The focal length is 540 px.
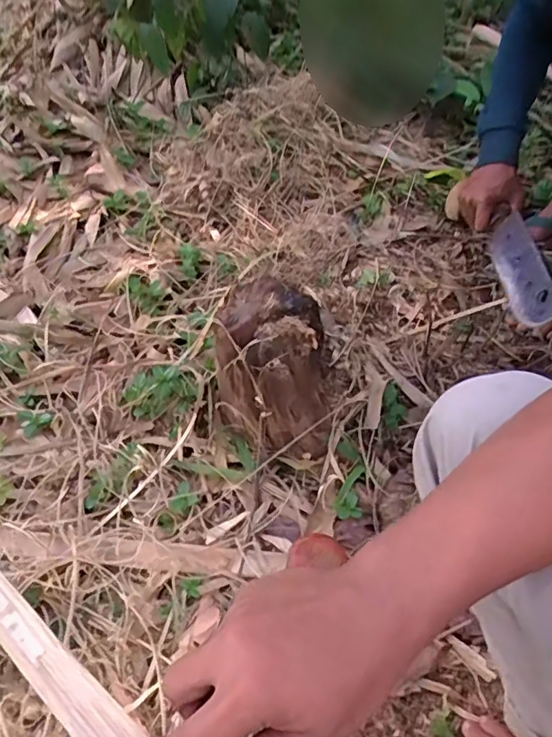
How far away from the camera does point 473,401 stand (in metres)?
0.375

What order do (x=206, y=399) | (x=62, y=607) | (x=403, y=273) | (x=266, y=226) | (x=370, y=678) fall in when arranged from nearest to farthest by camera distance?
(x=370, y=678)
(x=62, y=607)
(x=206, y=399)
(x=403, y=273)
(x=266, y=226)

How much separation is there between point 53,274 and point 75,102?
1.814ft

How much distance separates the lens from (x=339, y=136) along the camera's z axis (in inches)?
44.01

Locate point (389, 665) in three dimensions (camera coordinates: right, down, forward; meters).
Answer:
(0.055, 0.145, 0.262)

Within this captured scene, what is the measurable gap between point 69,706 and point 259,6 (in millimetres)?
1812

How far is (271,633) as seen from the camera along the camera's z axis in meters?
0.260

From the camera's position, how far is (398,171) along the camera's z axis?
1.145 meters

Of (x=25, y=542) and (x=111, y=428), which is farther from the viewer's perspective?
(x=111, y=428)

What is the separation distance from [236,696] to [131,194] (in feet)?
3.933

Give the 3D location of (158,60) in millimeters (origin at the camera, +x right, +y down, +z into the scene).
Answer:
(-255, -667, 1164)

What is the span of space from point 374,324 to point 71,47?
1.328 meters

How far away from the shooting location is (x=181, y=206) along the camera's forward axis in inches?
45.05

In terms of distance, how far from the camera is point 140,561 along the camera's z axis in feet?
2.317

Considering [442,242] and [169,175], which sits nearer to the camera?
[442,242]

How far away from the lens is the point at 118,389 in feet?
2.978

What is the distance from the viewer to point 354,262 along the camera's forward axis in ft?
3.367

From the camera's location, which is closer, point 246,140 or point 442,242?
point 442,242

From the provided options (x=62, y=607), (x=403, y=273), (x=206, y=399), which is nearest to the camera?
(x=62, y=607)

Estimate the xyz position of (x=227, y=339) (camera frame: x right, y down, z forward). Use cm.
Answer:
(-5.8, -3.5, 64.1)

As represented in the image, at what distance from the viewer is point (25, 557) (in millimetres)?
721

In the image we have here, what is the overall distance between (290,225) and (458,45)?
83.0cm

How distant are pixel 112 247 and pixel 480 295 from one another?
2.445 feet
